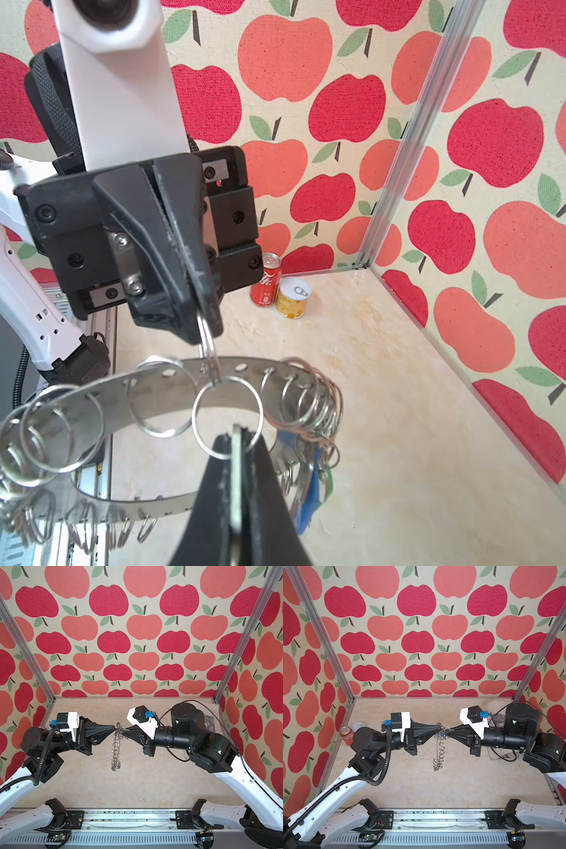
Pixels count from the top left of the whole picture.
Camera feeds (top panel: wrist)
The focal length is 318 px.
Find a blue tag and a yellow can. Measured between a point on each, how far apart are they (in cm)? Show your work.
Blue tag: pixel (311, 502), depth ≈ 12.1 cm
Yellow can: pixel (292, 296), depth ≈ 73.4 cm
Difference in the image plane ≈ 10.3 cm
Depth difference = 73.4 - 12.1 = 61.3 cm
Straight-line distance = √(difference in the image plane² + depth difference²) = √(10.3² + 61.3²) = 62.2 cm
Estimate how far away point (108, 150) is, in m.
0.148
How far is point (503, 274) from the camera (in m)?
0.620
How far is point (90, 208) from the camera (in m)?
0.133
